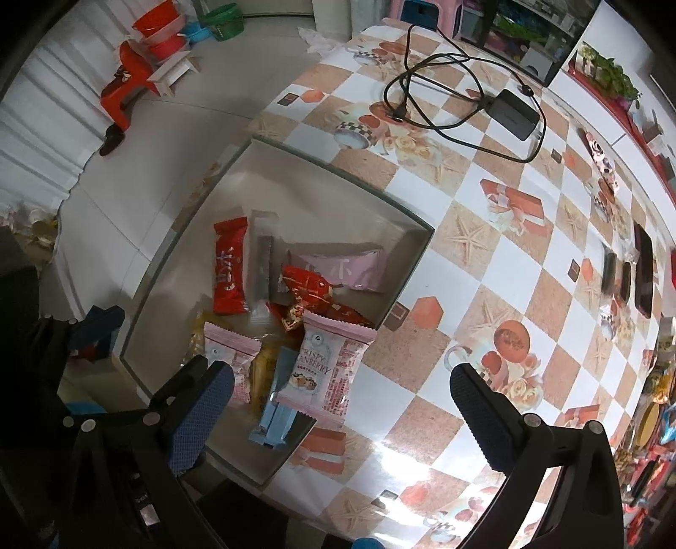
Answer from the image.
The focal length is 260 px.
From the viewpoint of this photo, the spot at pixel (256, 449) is 22.4 centimeters away.
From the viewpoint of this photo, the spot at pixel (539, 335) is 22.8 centimeters away.
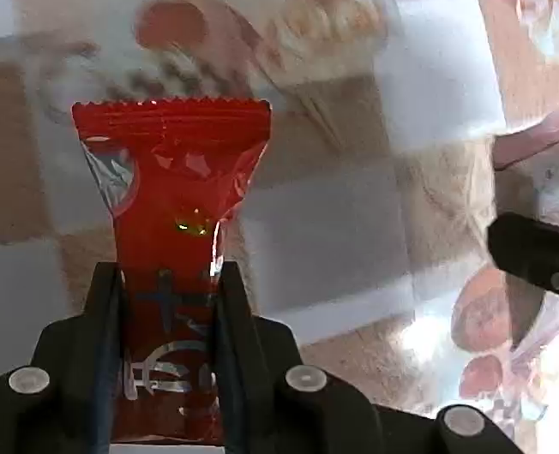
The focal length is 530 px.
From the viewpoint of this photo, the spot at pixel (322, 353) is 21.8 centimeters away.
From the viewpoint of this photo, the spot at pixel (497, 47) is 23.7 centimeters away.
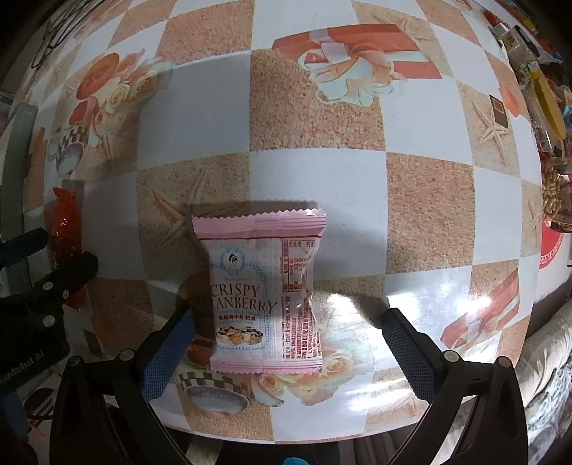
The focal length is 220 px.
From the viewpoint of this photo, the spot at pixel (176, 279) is 14.7 centimeters away.
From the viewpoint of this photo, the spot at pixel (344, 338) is 15.2 centimeters away.
